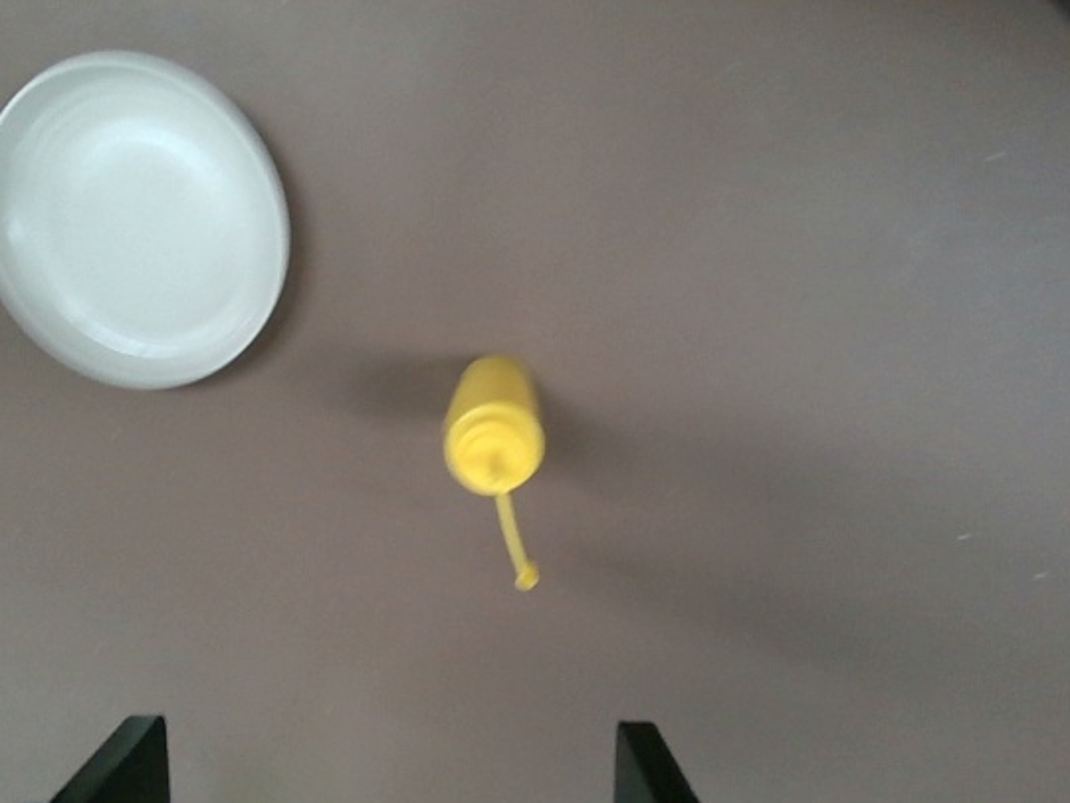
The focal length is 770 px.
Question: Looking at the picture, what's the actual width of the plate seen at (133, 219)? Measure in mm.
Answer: ~200 mm

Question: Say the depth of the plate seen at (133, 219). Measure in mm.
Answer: ~503 mm

